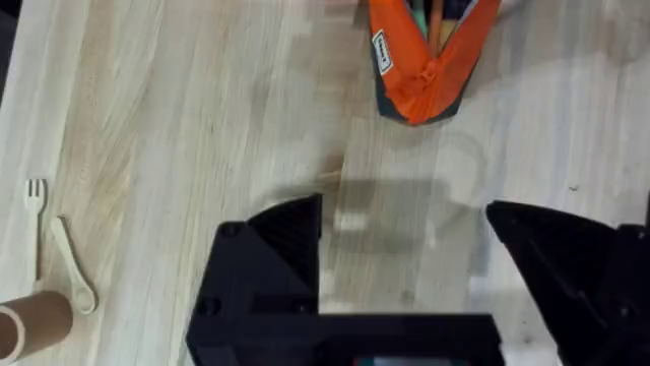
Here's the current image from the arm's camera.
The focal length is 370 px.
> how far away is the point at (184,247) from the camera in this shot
393 millimetres
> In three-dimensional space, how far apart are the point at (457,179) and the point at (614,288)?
238 millimetres
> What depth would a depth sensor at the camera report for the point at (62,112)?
421 millimetres
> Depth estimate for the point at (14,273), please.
414 millimetres
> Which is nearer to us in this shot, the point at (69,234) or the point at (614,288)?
The point at (614,288)
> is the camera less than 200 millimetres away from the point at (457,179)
No
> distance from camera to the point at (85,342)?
399 millimetres
